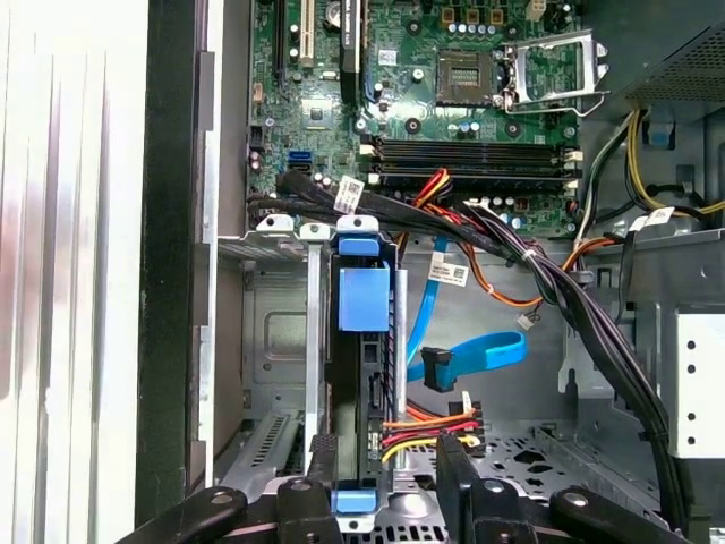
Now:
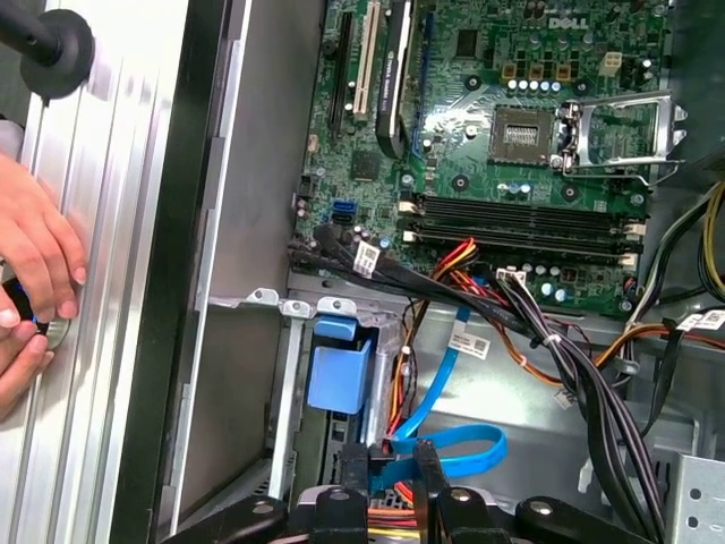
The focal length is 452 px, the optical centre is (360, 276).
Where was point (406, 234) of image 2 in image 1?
[370, 176]
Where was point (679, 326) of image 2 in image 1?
[630, 229]
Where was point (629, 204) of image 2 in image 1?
[563, 136]
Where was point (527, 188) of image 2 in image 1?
[476, 126]
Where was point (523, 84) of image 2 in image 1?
[462, 27]
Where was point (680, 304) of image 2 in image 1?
[610, 222]
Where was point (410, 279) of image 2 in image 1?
[396, 210]
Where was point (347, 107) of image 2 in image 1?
[291, 52]
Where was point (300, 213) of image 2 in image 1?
[255, 166]
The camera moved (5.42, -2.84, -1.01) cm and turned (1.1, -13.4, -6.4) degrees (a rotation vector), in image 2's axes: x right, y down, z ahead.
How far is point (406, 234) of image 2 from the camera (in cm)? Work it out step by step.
Match in image 1: (370, 176)
Lens distortion: small
Without the rotation = (370, 176) rotated by (-1.1, 13.4, 6.4) degrees = (489, 189)
Shift in x = 489 - 406 = 83 px
Pixels from centre = 489 - 360 = 129 px
Depth = (focal length * move right - pixels from centre * move ahead) / shift = (452 * 5.42 - 129 * (-1.01)) / 83 = (2449.84 - (-130.29)) / 83 = 2580.13 / 83 = 31.1 cm
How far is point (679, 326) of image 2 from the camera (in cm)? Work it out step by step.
Match in image 1: (630, 229)
Lens distortion: small
Without the rotation = (630, 229) rotated by (-1.1, 13.4, 6.4) degrees = (804, 272)
Shift in x = 804 - 679 = 125 px
Pixels from centre = 804 - 360 = 444 px
Depth = (focal length * move right - pixels from centre * move ahead) / shift = (452 * 5.42 - 444 * (-1.01)) / 125 = (2449.84 - (-448.44)) / 125 = 2898.28 / 125 = 23.2 cm
